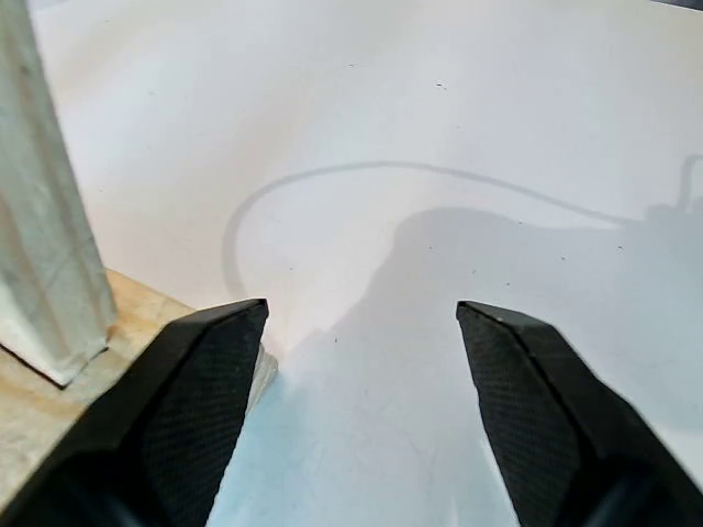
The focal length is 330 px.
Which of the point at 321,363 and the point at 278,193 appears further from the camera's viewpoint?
the point at 278,193

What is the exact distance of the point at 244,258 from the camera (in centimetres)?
15.8

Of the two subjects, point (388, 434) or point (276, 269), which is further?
point (276, 269)

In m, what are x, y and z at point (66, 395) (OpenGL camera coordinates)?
(-0.074, -0.028, -0.084)

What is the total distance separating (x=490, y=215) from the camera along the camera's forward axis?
17.8 centimetres

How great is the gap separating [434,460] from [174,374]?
9.3cm

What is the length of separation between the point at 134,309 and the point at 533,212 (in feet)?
0.613

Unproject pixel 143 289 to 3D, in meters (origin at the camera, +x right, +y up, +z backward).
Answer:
(-0.069, -0.001, -0.108)

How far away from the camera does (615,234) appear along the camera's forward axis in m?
0.175

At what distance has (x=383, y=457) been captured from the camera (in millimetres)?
116

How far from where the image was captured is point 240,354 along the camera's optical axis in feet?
0.273

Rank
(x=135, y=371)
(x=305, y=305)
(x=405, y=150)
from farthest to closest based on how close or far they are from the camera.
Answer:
(x=405, y=150) → (x=305, y=305) → (x=135, y=371)

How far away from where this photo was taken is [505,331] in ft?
0.235

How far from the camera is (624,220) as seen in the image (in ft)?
0.590

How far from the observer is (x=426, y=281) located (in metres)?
0.157

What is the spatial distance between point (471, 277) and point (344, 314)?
6.4 centimetres

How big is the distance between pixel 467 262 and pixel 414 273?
27 millimetres

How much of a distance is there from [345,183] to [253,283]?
0.252 feet

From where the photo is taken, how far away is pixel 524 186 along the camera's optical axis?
0.190 metres

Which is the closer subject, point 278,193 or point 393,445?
point 393,445

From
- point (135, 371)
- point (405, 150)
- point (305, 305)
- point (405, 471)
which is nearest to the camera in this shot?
point (135, 371)

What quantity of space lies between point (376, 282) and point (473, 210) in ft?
0.233

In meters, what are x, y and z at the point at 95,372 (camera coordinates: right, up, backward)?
(-0.070, -0.023, -0.088)
